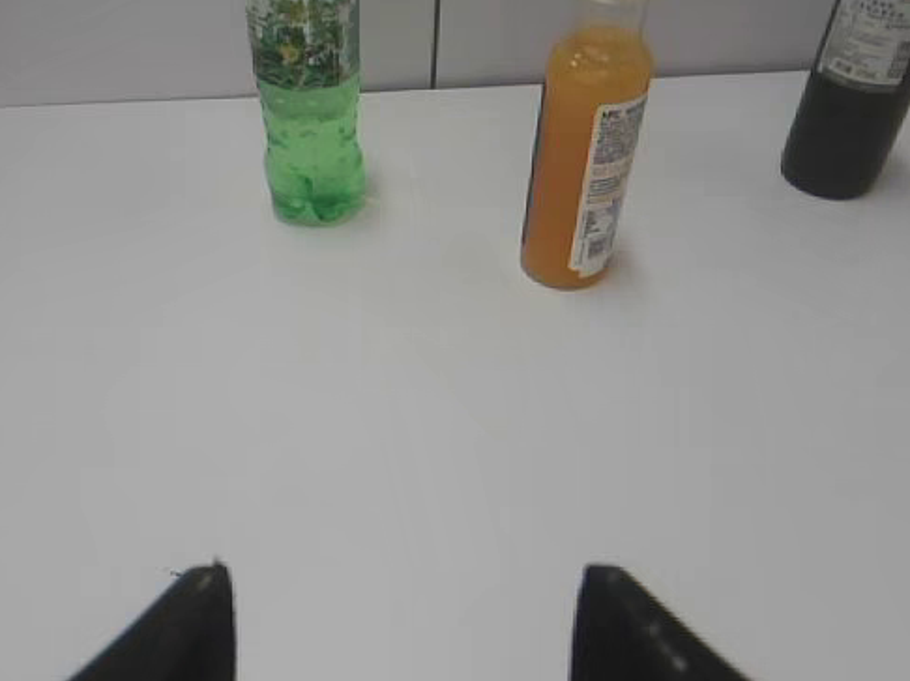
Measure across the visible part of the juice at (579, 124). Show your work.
Actual size ~ 4.8 cm
Edges: (539, 115), (636, 137)
Apparent size = sqrt((636 - 539)**2 + (137 - 115)**2) = 99 px
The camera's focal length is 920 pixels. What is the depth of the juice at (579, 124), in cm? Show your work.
Depth = focal length * actual size / apparent size = 920 * 4.8 / 99 = 44.6 cm
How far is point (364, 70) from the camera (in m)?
0.66
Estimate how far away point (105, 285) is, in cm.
51.0
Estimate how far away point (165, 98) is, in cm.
65.3
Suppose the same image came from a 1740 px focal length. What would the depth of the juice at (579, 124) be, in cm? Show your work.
Depth = focal length * actual size / apparent size = 1740 * 4.8 / 99 = 84.4 cm
